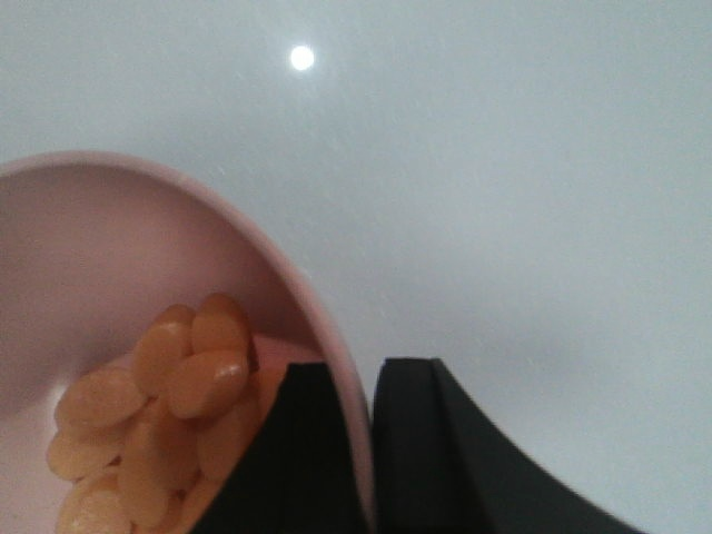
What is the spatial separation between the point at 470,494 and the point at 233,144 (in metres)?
0.16

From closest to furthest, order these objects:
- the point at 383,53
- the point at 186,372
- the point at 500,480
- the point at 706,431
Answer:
the point at 500,480, the point at 186,372, the point at 706,431, the point at 383,53

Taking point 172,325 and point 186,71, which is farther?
point 186,71

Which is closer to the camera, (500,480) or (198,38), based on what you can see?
(500,480)

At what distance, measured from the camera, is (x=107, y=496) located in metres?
0.15

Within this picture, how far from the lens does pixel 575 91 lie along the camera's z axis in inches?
7.58

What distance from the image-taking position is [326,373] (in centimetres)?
11.0

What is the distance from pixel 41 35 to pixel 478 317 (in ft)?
0.68

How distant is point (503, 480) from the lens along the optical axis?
73 mm

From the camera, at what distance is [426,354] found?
7.28 inches

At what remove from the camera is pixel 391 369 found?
110 mm

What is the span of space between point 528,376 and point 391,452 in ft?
0.35

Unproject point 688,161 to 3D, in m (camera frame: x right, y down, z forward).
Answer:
(0.111, -0.031, 0.184)

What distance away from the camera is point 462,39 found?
7.91 inches

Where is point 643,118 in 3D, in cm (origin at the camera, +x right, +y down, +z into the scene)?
(9.9, -4.6, 18.8)

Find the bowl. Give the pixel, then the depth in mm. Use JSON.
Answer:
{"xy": [134, 255], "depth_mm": 145}

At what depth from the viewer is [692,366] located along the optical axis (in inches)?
6.84

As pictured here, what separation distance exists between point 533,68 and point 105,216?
0.15 m

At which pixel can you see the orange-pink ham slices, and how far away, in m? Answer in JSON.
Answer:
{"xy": [168, 412], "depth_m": 0.150}
